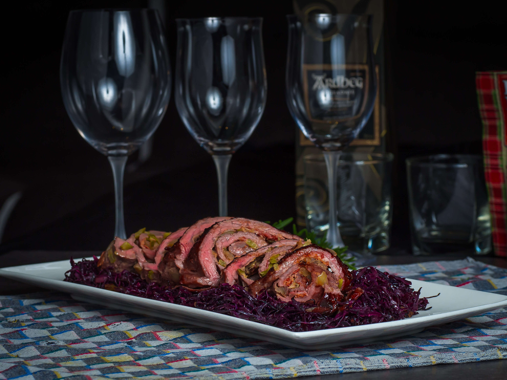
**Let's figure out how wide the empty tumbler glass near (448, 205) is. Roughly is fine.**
about 71mm

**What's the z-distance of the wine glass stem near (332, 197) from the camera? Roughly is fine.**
about 934mm

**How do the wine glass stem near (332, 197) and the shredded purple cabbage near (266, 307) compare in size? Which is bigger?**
the shredded purple cabbage

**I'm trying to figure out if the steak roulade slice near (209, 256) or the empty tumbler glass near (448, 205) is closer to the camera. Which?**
the steak roulade slice

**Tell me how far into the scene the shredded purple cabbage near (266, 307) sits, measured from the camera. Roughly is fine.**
about 687mm

